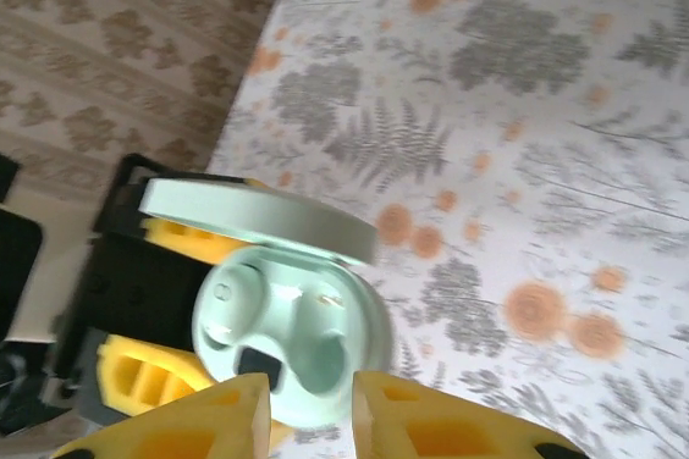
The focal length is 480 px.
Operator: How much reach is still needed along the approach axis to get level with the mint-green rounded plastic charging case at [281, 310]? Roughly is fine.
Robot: ~3 cm
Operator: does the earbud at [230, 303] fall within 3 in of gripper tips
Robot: yep
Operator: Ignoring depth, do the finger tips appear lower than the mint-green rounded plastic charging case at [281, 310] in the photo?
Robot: yep
